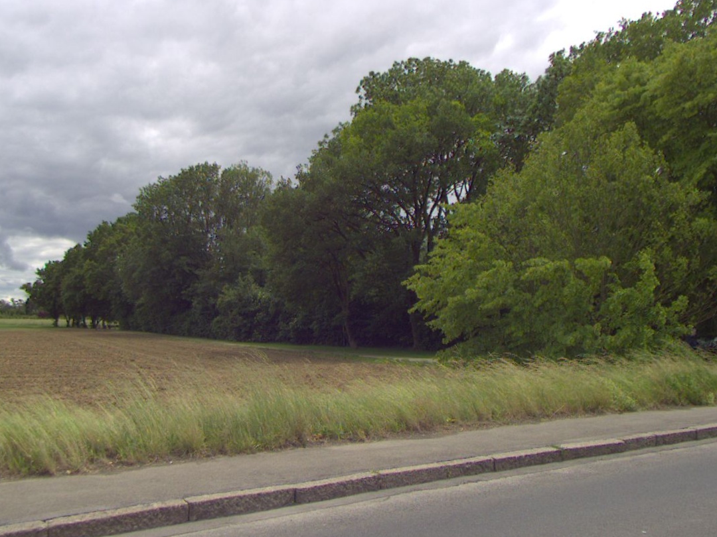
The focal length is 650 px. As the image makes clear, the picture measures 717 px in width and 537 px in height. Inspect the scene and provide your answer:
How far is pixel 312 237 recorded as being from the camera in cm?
5520

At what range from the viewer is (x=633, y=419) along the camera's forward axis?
392 inches

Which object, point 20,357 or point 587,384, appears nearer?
point 587,384

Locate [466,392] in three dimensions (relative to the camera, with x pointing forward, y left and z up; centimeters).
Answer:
(993, -156, -176)

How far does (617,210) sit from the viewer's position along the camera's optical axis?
23189 millimetres

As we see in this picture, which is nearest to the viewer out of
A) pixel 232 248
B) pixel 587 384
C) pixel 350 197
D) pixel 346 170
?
pixel 587 384

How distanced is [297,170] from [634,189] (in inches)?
1141

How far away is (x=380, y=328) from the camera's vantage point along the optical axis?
5738cm

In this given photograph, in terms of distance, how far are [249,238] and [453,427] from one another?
6920 cm

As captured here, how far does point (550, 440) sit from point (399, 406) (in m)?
2.03

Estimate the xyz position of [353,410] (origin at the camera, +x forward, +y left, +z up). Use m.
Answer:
(8.54, 0.08, -1.79)

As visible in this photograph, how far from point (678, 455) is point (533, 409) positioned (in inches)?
101

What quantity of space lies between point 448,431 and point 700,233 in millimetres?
17279

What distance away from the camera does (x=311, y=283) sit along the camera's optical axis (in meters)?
56.7

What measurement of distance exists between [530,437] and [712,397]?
678cm

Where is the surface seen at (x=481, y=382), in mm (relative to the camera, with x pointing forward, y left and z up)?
(10754, -1923, -1761)

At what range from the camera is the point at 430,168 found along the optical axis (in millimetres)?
46434

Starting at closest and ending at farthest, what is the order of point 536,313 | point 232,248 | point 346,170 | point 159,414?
point 159,414 → point 536,313 → point 346,170 → point 232,248

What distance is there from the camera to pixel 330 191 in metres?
47.2

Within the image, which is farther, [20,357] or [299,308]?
[299,308]

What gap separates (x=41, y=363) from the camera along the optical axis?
32.0 meters

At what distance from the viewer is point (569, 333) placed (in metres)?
18.3

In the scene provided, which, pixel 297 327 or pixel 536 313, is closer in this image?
pixel 536 313
